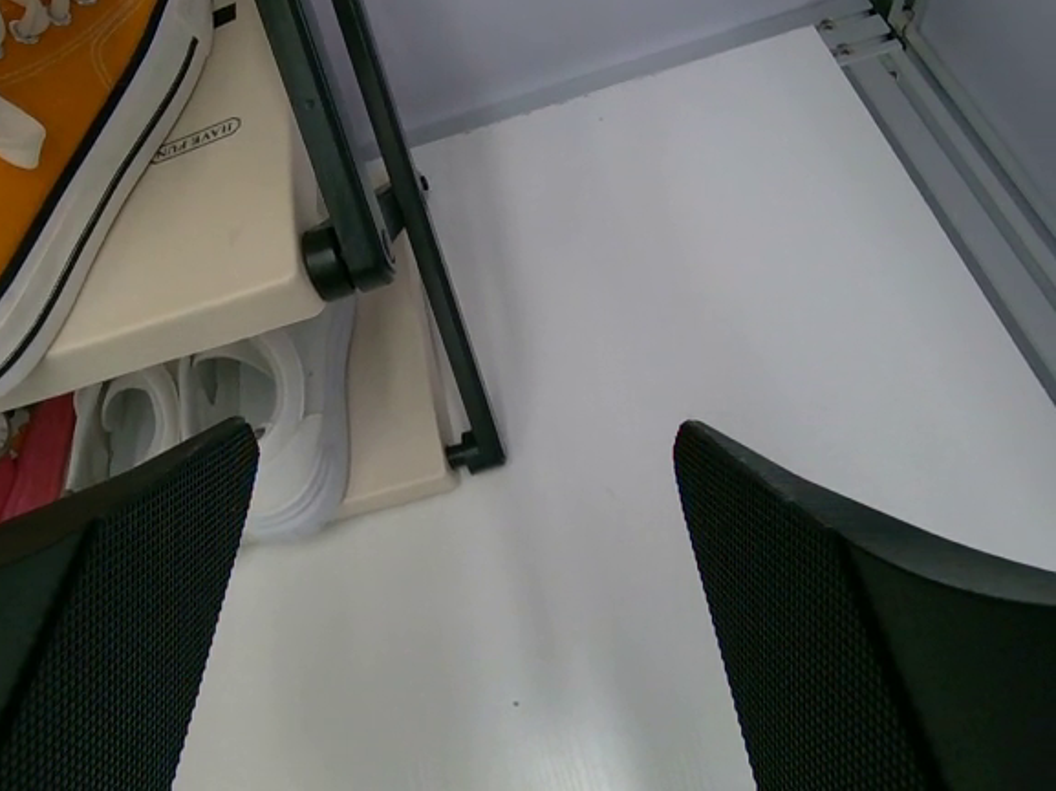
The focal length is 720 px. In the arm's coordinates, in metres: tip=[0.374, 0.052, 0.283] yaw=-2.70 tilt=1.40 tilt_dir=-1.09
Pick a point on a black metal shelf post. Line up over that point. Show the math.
Black metal shelf post: pixel (350, 246)
Where the gripper would land: (594, 630)
Offset right in the image ≈ -0.052 m
Offset up in the image ≈ 0.093 m
Image right, in the arm's axes = (cos(yaw), sin(yaw)) = (cos(-2.70), sin(-2.70)) = (-0.904, -0.427)
Image up, in the arm's axes = (-sin(yaw), cos(yaw)) = (0.427, -0.904)
Move = offset right × image right + offset up × image up = -0.052 × (-0.904, -0.427) + 0.093 × (0.427, -0.904) = (0.087, -0.062) m
New position = tip + move = (0.374, 0.052) + (0.087, -0.062) = (0.461, -0.010) m
Length of the move = √(0.087² + (-0.062)²) = 0.107 m
Lined up before moving (within 0.02 m)? 0.107 ≥ 0.02, so no
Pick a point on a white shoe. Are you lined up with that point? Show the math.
White shoe: pixel (280, 379)
Where the gripper would land: (594, 630)
Offset right in the image ≈ -0.146 m
Offset up in the image ≈ 0.115 m
Image right, in the arm's axes = (cos(yaw), sin(yaw)) = (cos(-2.70), sin(-2.70)) = (-0.904, -0.427)
Image up, in the arm's axes = (-sin(yaw), cos(yaw)) = (0.427, -0.904)
Move = offset right × image right + offset up × image up = -0.146 × (-0.904, -0.427) + 0.115 × (0.427, -0.904) = (0.181, -0.042) m
New position = tip + move = (0.374, 0.052) + (0.181, -0.042) = (0.555, 0.010) m
Length of the move = √(0.181² + (-0.042)²) = 0.186 m
Lined up (within 0.02 m)? 0.186 ≥ 0.02, so no
